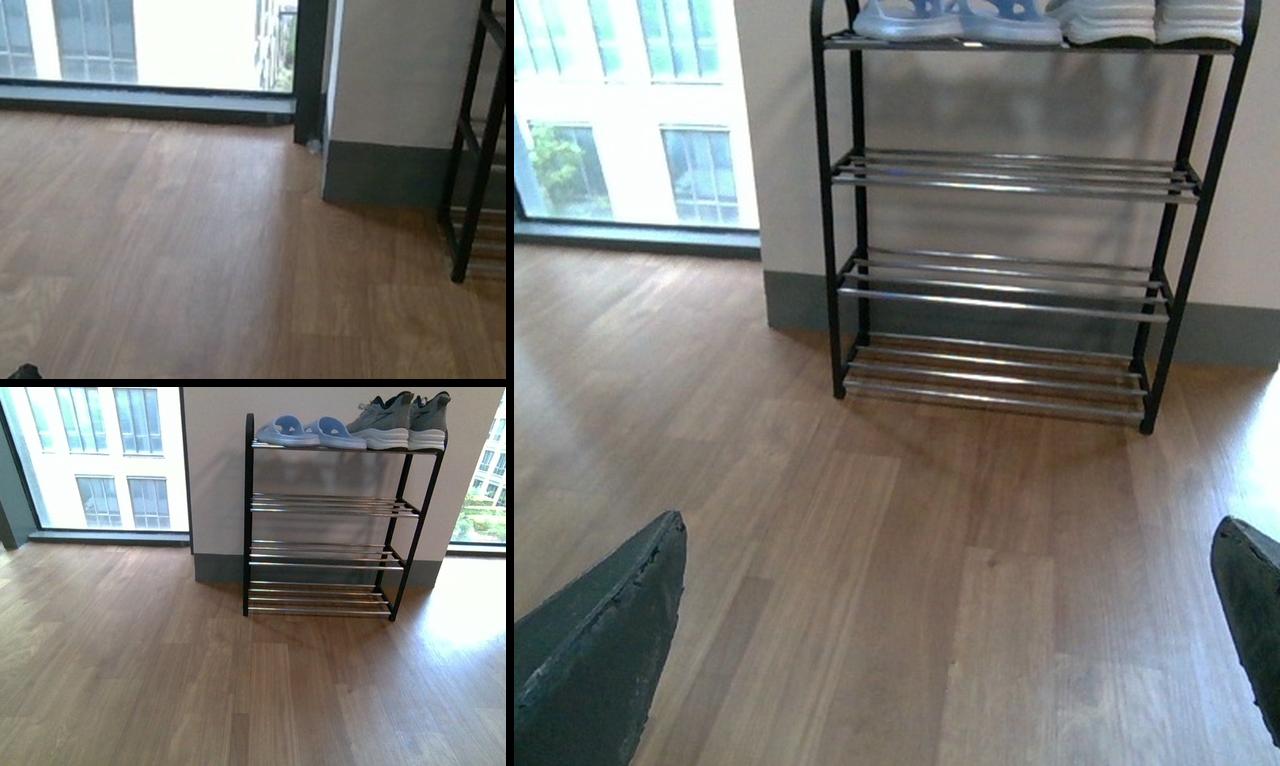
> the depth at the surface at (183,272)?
0.99 meters
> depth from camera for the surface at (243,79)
1.67 meters
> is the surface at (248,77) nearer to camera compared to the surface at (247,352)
no
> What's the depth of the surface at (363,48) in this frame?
1.15 meters
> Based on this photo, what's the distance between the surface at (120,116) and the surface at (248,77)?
0.32 meters
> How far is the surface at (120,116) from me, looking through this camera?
1.57 meters
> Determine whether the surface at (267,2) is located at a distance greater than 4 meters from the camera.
no
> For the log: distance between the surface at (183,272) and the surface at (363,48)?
0.48 meters
